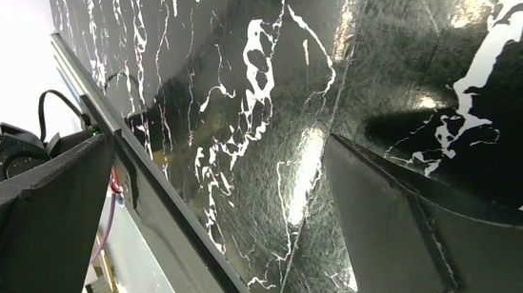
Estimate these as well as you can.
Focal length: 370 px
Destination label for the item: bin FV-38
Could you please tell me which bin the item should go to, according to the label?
The item should go to bin FV-38.
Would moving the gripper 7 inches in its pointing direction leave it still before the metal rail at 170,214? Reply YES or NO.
NO
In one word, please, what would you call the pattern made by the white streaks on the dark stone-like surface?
Veining
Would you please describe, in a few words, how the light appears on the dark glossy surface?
Bright, glaring reflections
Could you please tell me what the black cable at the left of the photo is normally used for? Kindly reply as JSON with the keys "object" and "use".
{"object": "black cable", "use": "carrying electrical power or signals"}
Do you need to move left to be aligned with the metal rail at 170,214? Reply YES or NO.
YES
